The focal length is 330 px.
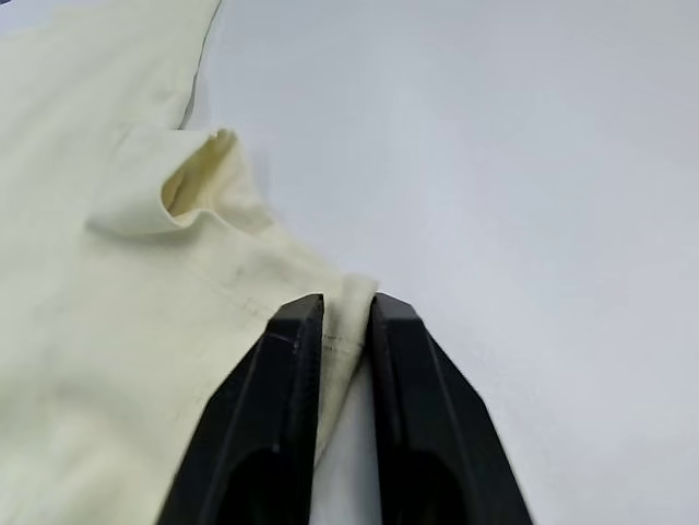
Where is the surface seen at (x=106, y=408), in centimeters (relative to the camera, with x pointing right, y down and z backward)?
(-6.7, 3.5, -9.2)

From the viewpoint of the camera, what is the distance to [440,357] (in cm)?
6.9

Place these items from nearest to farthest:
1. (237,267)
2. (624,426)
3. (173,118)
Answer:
(624,426)
(237,267)
(173,118)

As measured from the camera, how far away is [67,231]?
0.13 m

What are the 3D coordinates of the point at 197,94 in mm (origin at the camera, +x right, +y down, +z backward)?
(-79, -97, -173)

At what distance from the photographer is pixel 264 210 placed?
0.396 ft

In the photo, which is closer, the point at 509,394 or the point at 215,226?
the point at 509,394

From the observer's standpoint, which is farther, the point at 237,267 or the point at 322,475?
the point at 237,267

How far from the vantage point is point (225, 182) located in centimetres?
12.7

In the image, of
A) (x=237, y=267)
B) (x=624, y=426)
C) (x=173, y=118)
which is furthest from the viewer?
(x=173, y=118)

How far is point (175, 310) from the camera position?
0.351 ft

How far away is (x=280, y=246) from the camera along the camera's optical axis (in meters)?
0.11

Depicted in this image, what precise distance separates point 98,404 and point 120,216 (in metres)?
0.06

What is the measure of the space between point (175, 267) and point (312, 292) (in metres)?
0.05

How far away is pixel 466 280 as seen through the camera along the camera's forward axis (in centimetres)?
10.1

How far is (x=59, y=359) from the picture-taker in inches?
3.89

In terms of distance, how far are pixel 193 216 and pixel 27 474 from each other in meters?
0.09

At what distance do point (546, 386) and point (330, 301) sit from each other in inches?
2.43

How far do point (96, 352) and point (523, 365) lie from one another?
12.3 cm

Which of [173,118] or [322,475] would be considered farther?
[173,118]

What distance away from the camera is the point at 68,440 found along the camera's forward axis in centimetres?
8.8

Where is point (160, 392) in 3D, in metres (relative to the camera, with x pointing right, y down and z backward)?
(-0.053, 0.031, -0.093)

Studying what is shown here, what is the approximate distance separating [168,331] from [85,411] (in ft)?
0.10
